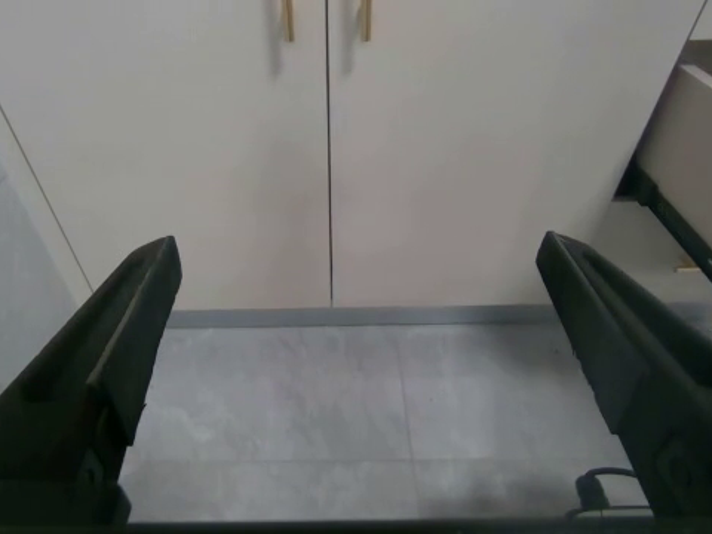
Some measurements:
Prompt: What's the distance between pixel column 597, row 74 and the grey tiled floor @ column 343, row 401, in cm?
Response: Approximately 64.3 cm.

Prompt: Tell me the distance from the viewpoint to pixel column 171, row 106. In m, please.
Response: Approximately 0.600 m.

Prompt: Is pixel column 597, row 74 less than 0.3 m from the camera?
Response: No.

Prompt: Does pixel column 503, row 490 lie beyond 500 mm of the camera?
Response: Yes.

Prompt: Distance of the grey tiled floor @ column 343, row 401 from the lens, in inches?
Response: Approximately 34.8 in.

